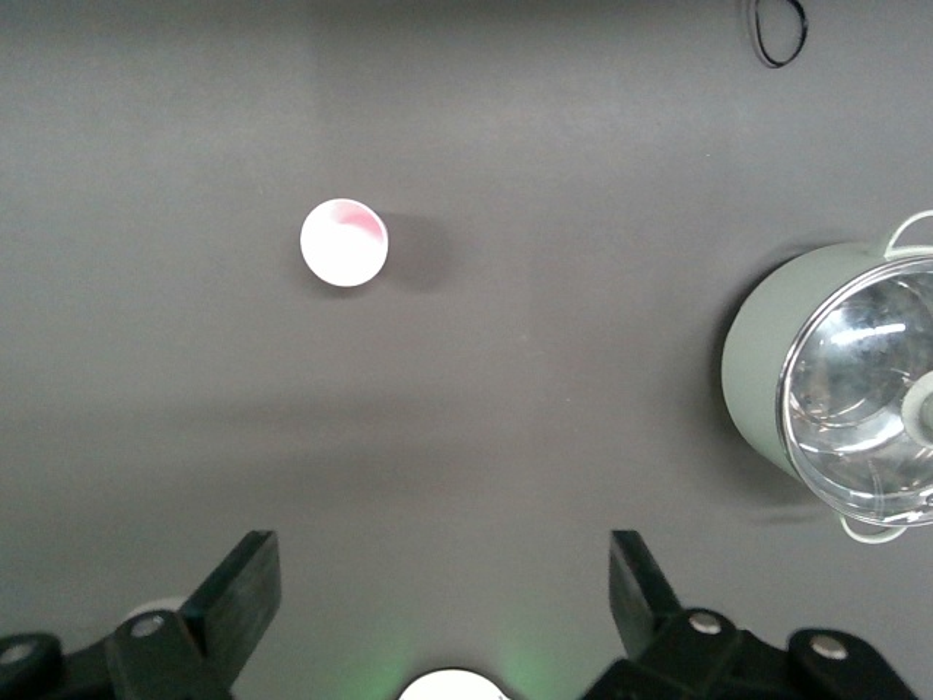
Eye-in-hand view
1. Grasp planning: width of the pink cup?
7.9 centimeters
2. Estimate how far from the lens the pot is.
52.3 centimeters
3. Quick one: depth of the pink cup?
54.8 centimeters
